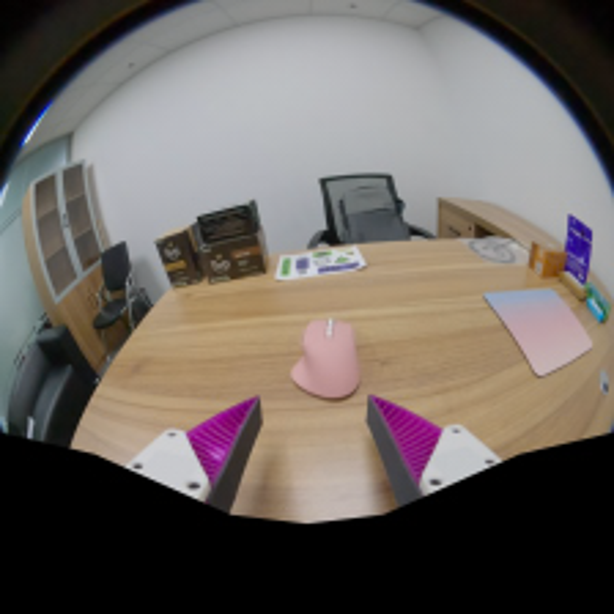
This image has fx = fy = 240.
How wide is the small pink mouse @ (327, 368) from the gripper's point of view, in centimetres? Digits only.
6.2
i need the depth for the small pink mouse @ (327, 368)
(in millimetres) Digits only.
263
